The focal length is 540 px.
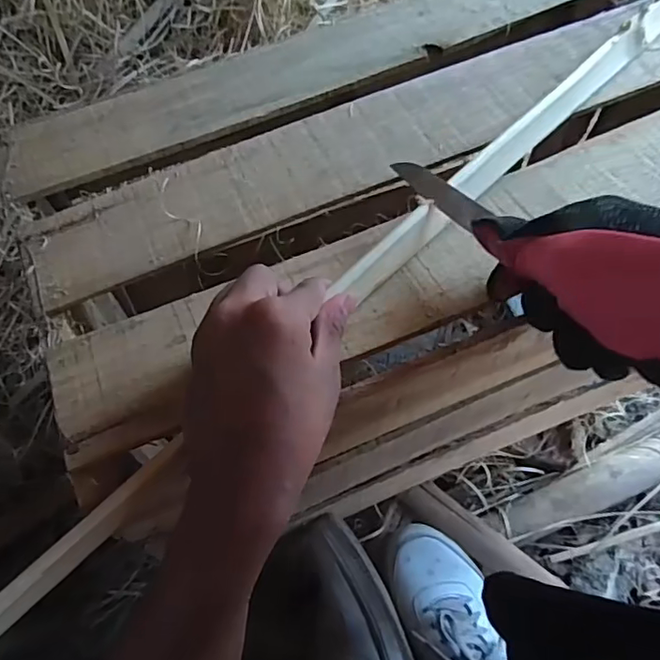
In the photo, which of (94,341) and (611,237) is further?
(94,341)

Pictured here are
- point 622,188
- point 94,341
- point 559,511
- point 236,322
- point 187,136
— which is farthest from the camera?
point 559,511

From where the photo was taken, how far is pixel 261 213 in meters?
0.398

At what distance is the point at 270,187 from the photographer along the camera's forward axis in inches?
16.13

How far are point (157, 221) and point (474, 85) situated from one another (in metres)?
0.279

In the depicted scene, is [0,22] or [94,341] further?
[0,22]

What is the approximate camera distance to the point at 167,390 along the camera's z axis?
0.328 metres

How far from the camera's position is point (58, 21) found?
0.816 meters

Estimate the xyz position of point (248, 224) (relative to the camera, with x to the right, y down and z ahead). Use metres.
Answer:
(-0.060, -0.076, 0.393)

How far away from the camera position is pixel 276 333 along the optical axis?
0.255 metres

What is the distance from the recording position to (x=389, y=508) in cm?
63.1

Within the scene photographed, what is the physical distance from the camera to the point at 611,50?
0.446 metres

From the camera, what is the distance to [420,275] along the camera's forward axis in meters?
0.368

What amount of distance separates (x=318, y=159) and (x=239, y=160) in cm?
6.2

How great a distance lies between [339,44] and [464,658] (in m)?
0.566

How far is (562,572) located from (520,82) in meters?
0.565

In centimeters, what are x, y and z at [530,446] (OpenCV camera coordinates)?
(25.8, 15.4, 72.4)

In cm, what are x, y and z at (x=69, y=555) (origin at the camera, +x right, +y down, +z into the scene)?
(-13.8, 11.9, 26.6)

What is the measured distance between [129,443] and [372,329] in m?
0.166

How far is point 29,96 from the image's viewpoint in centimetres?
80.5

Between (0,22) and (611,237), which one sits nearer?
(611,237)

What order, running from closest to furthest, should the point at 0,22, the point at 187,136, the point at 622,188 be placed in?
the point at 622,188 → the point at 187,136 → the point at 0,22

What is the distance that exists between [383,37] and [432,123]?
0.393ft
